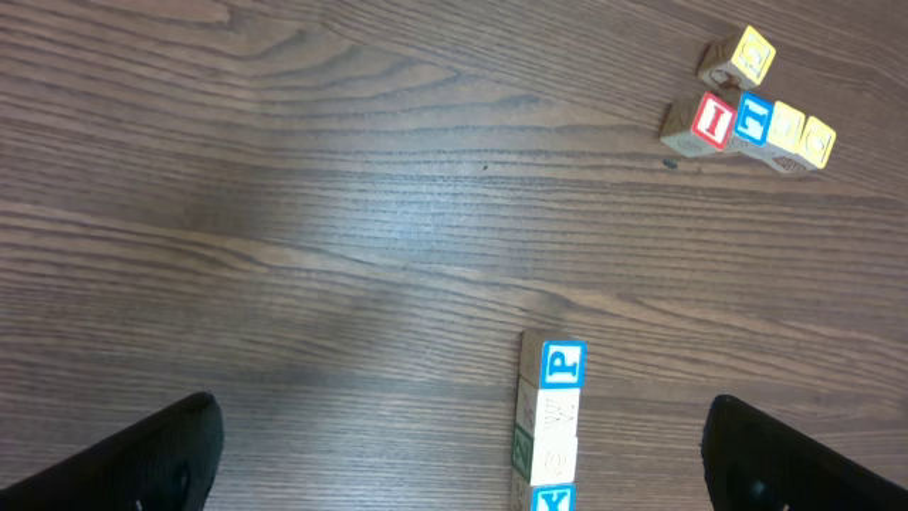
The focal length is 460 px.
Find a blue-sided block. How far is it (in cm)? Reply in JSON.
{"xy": [755, 108], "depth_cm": 31.3}
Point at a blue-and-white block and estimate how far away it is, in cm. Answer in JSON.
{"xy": [554, 355], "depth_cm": 27.9}
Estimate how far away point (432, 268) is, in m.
0.286
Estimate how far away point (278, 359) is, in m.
0.262
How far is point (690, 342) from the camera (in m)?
0.346
